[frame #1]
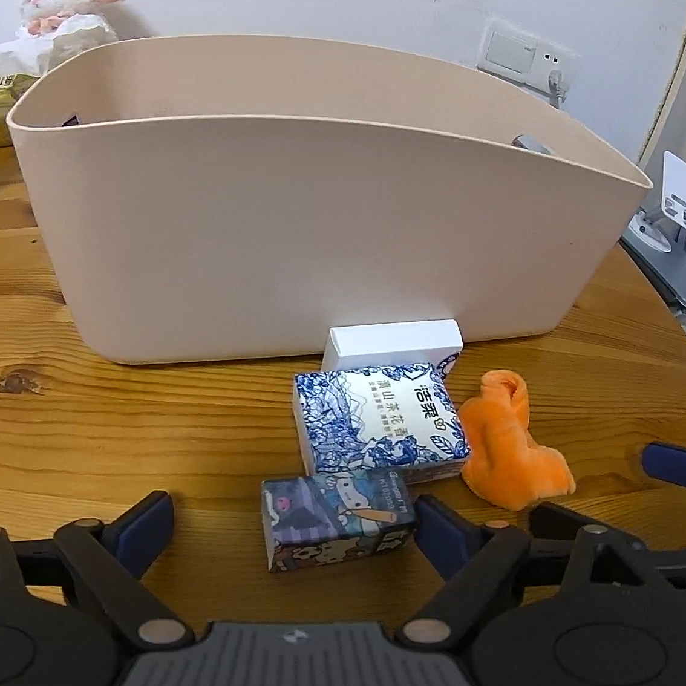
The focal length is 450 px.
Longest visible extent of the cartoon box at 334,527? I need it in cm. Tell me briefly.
I'd put the cartoon box at 334,527 at 4.8 cm.
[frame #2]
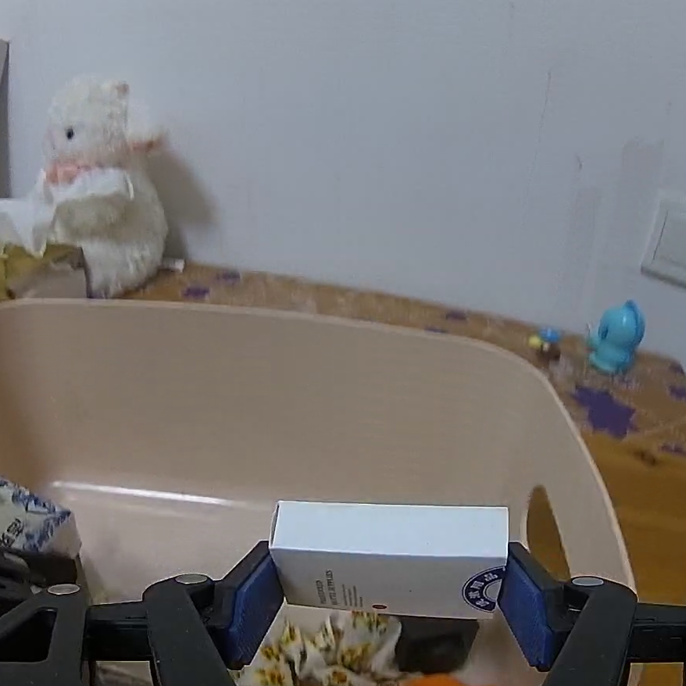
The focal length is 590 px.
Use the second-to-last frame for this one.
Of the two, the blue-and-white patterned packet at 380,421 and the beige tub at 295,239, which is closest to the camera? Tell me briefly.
Going with the beige tub.
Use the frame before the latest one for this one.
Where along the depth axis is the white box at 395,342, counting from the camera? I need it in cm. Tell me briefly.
The depth is 18.4 cm.
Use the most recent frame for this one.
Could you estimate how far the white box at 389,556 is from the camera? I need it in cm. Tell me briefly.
Estimated at 12.5 cm.
